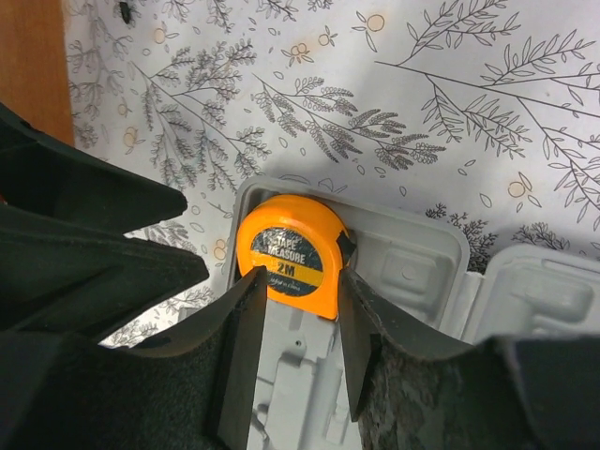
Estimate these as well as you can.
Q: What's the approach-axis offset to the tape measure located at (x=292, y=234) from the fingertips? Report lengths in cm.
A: about 2.9 centimetres
